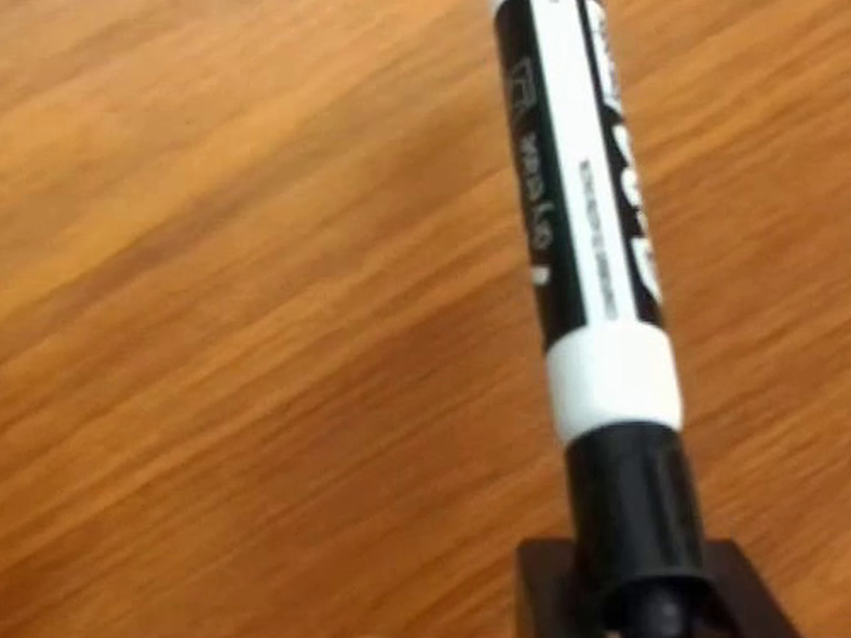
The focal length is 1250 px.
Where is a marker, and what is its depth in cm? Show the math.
Position in the image: (588, 206)
Edges: (534, 294), (655, 274)
Size in pixels = √((655 - 534)² + (294 - 274)²) = 123 px
Real size ≈ 1.7 cm
Distance = focal length · real size / size in pixels = 1250 · 1.7 / 123 = 17.3 cm
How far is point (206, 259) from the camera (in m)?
0.265
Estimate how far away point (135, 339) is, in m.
0.265
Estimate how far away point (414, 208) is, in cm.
27.2
